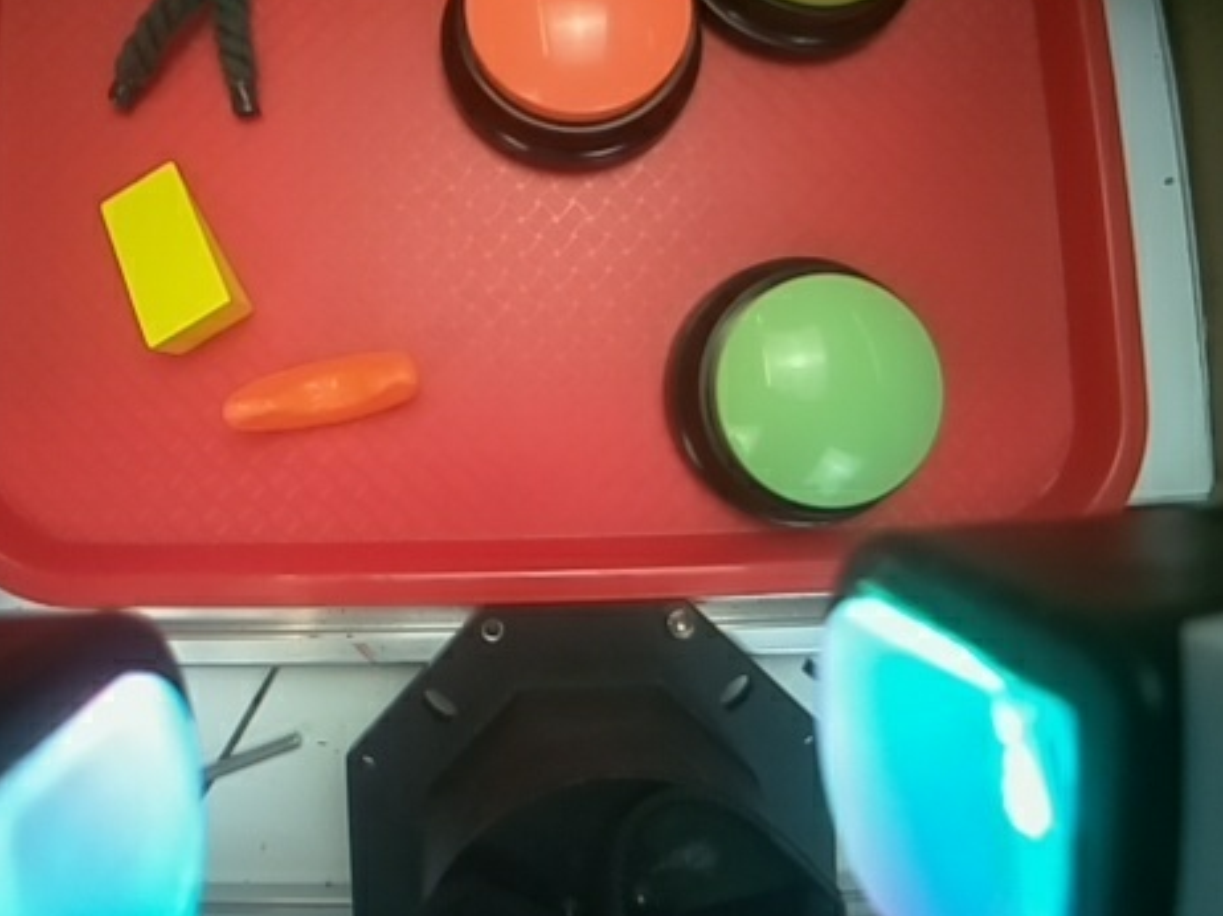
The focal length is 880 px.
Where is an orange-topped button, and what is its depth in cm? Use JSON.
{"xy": [575, 22], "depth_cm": 26.5}
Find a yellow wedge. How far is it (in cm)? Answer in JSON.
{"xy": [173, 258], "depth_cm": 27.8}
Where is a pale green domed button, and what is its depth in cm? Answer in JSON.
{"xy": [821, 390], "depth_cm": 25.3}
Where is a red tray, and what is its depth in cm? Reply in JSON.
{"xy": [509, 528], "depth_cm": 28.6}
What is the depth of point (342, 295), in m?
0.29
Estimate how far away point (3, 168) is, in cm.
29.4
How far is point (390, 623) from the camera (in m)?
0.28
